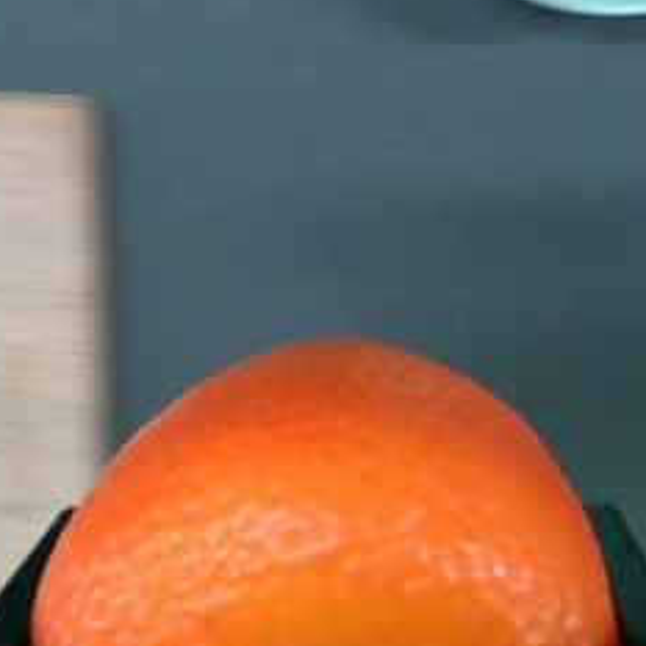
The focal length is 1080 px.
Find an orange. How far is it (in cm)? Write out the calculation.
Pixel: (323, 622)
Edge pixels: (40, 590), (608, 590)
Span in the image = 608 - 40 = 568 px
Real span ~ 6.5 cm
Depth = focal length * real span / span in the image = 1080 * 6.5 / 568 = 12.4 cm
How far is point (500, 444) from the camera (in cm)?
13.1
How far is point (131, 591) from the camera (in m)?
0.117
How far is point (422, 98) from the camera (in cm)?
37.6
